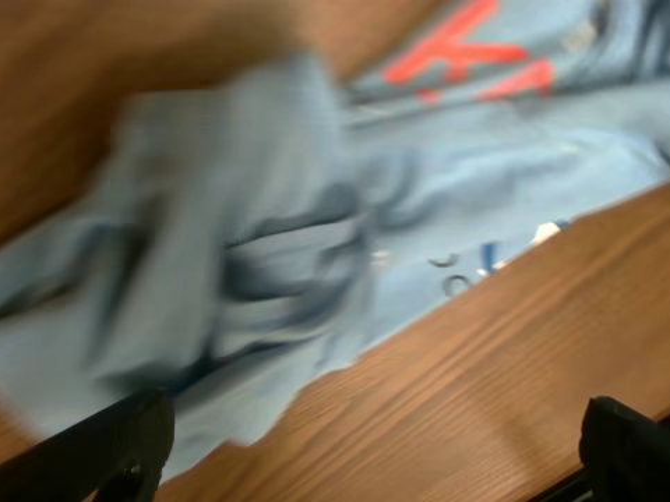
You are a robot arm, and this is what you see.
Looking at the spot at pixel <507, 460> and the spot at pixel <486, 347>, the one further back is the spot at pixel <507, 460>.
